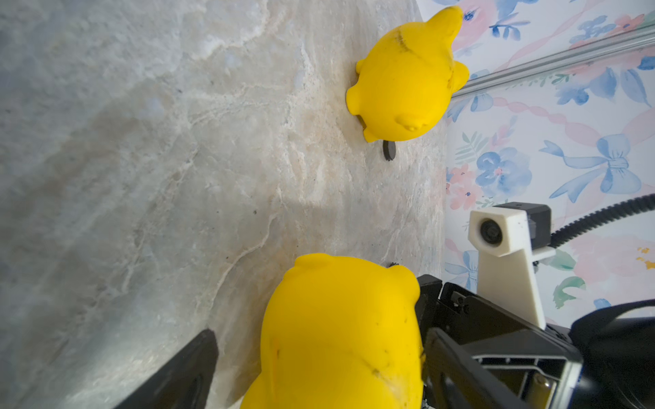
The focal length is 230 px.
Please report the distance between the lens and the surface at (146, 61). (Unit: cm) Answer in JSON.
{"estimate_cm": 11.3}
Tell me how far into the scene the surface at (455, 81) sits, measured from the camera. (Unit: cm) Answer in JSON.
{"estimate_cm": 24.2}
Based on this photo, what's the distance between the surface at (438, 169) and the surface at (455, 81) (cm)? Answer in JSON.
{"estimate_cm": 43.3}
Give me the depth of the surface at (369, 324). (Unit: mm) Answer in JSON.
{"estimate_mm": 113}
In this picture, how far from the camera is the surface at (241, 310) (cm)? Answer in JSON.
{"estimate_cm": 15.1}
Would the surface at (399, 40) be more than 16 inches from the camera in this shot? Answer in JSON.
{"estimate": false}
